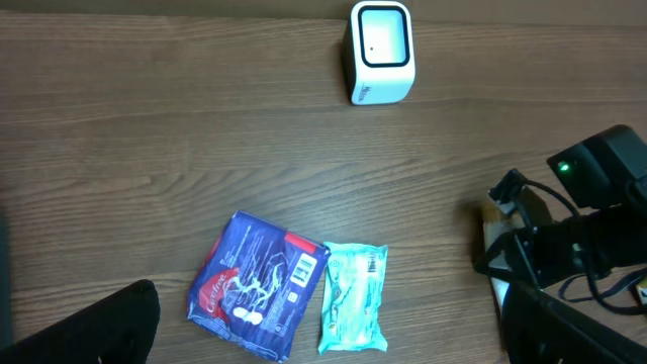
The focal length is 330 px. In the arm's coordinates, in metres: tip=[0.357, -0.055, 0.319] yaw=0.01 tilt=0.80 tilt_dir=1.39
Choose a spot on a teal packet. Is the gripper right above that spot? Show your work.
Teal packet: at (356, 268)
Spot straight below the gripper: (275, 295)
Gap right in the picture ≈ 0.098 m
Gap up in the picture ≈ 0.031 m
Picture right, in the arm's axes = (cos(yaw), sin(yaw)) = (cos(0.01), sin(0.01)) = (1.000, 0.010)
Picture up, in the arm's axes = (-sin(yaw), cos(yaw)) = (-0.010, 1.000)
Move = gap right × picture right + gap up × picture up = 0.098 × (1.000, 0.010) + 0.031 × (-0.010, 1.000) = (0.098, 0.032) m
Goal = tip + move = (0.357, -0.055) + (0.098, 0.032) = (0.455, -0.023) m
Length of the move = √(0.098² + 0.032²) = 0.103 m
Lined up (within 0.02 m)? 0.103 ≥ 0.02, so no
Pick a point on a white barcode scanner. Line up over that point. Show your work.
White barcode scanner: at (378, 36)
Spot straight below the gripper: (275, 295)
Gap right in the picture ≈ 0.121 m
Gap up in the picture ≈ 0.336 m
Picture right, in the arm's axes = (cos(yaw), sin(yaw)) = (cos(0.01), sin(0.01)) = (1.000, 0.010)
Picture up, in the arm's axes = (-sin(yaw), cos(yaw)) = (-0.010, 1.000)
Move = gap right × picture right + gap up × picture up = 0.121 × (1.000, 0.010) + 0.336 × (-0.010, 1.000) = (0.118, 0.337) m
Goal = tip + move = (0.357, -0.055) + (0.118, 0.337) = (0.475, 0.282) m
Length of the move = √(0.118² + 0.337²) = 0.357 m
Lined up already (within 0.02 m)? 0.357 ≥ 0.02, so no
